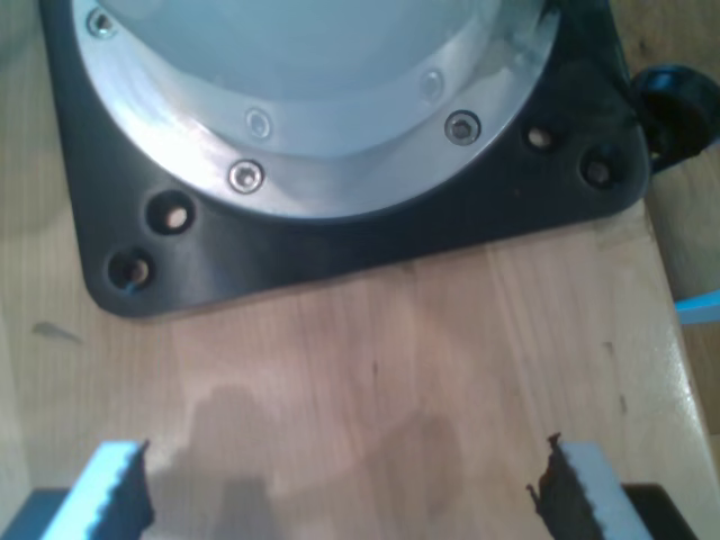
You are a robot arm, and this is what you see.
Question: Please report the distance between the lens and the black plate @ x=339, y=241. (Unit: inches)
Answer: Depth: 6.4 inches.

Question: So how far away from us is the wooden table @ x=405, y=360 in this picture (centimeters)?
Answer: Its depth is about 17.2 centimeters.

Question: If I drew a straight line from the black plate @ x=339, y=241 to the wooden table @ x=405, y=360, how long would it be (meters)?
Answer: Somewhere around 0.035 meters.

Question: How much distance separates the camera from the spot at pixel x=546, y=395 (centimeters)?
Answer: Around 17.0 centimeters.

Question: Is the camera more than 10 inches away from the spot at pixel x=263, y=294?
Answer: No

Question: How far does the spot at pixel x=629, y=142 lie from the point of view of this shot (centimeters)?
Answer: The spot at pixel x=629, y=142 sits about 16.8 centimeters away.

